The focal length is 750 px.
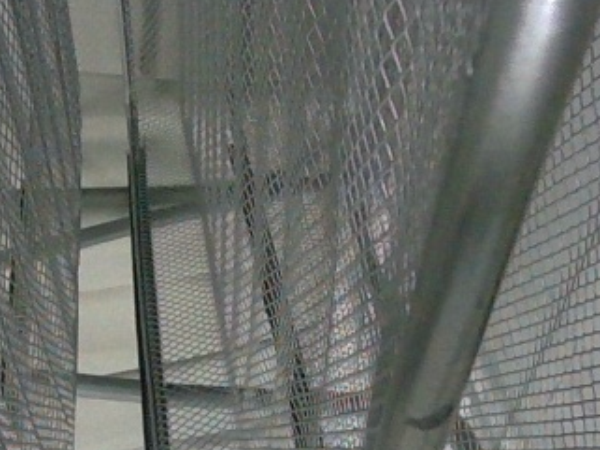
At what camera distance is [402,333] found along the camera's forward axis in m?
0.08

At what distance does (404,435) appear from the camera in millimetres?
86

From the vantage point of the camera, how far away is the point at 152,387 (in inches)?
11.51

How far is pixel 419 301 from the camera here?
0.08 m

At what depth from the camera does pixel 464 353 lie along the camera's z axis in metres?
0.08

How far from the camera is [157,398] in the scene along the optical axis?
0.29m

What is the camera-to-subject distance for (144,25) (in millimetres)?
401

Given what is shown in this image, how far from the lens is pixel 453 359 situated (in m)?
0.08

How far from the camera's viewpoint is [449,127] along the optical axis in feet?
0.24

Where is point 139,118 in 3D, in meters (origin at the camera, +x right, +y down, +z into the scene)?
(-0.091, -0.059, 0.426)
